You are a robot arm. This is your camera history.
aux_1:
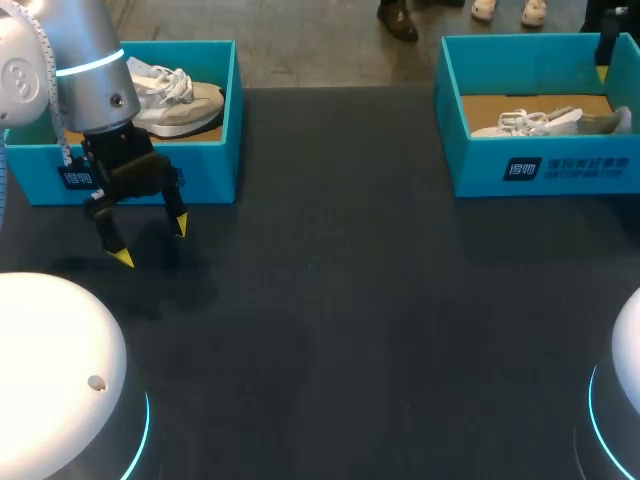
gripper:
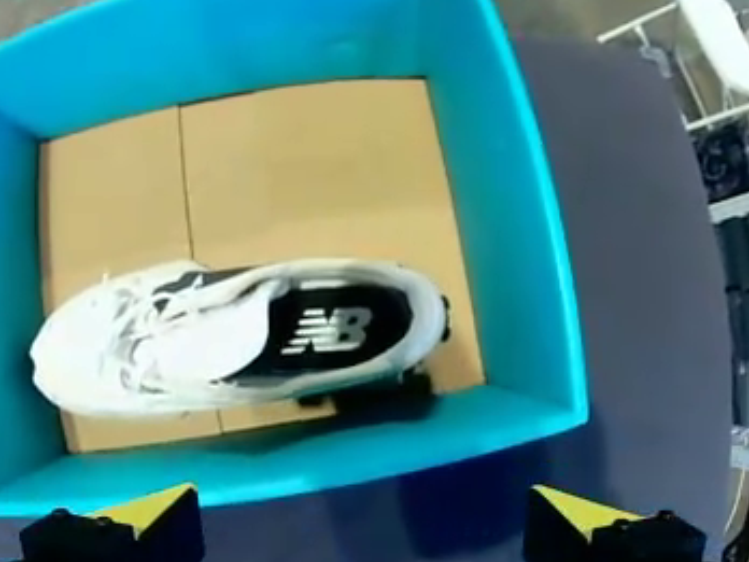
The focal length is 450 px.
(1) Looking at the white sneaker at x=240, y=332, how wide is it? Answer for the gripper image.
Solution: 7.2 cm
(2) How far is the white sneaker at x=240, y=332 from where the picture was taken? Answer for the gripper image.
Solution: 22.0 cm
